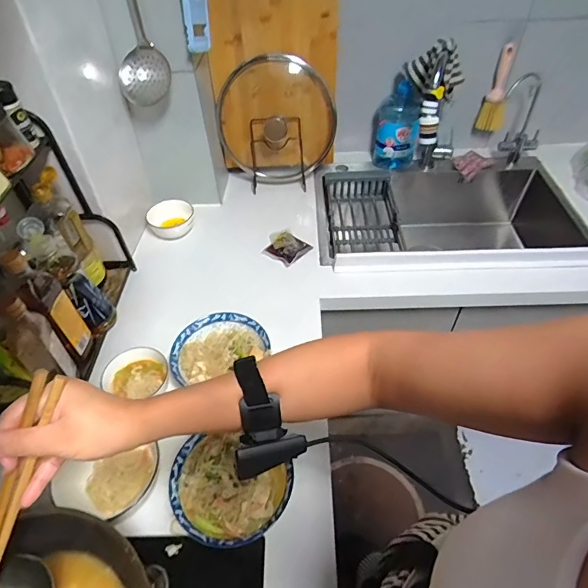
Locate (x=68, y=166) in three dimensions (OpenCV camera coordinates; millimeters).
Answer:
(-422, -238, 786)

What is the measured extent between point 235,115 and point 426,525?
975 mm

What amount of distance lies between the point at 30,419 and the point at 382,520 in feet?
4.048

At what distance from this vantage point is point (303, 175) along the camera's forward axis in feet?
3.786

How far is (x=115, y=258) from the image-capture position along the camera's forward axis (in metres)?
0.948

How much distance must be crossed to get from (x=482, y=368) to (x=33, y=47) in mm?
757

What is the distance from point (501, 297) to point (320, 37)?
2.348ft

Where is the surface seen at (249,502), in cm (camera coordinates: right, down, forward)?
(-6.2, 28.9, 58.2)

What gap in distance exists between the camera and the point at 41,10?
697 mm

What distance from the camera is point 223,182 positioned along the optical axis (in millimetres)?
1143

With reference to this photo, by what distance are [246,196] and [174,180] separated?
0.651 ft

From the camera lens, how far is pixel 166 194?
3.773ft

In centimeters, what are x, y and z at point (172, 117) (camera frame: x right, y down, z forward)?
(-28.3, -41.2, 97.9)

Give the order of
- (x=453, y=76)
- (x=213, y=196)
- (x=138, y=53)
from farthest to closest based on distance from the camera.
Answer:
(x=213, y=196)
(x=453, y=76)
(x=138, y=53)

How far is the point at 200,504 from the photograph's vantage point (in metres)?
0.591

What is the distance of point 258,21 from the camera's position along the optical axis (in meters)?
0.955

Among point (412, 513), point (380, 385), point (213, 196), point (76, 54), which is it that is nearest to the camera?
point (380, 385)

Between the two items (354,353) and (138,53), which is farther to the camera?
(138,53)

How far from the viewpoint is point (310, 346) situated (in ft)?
1.297

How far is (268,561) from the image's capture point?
57.9 centimetres

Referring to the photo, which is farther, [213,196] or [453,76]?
[213,196]

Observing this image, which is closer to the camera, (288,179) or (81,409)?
(81,409)

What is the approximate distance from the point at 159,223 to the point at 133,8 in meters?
0.438
